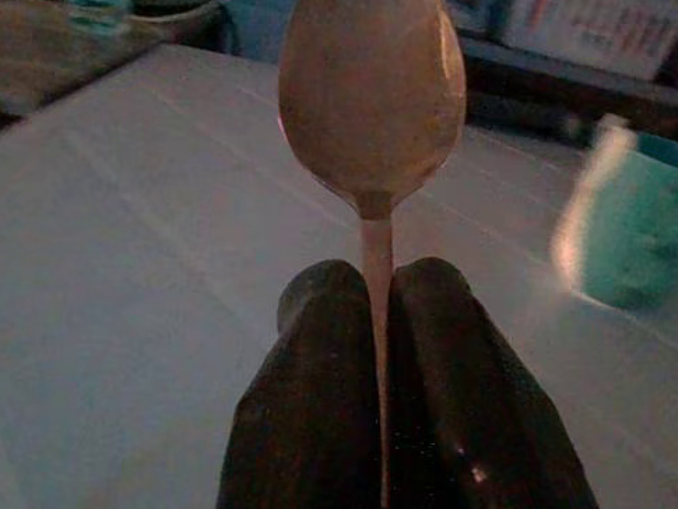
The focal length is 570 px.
Please tell me the depth of pixel column 52, row 140 as seen from the camera.
=> ~35.0 centimeters
Let me know the depth of pixel column 457, row 292.
=> ~8.0 centimeters
What's the distance from my viewpoint to pixel column 399, row 122?
=> ~11.5 centimeters
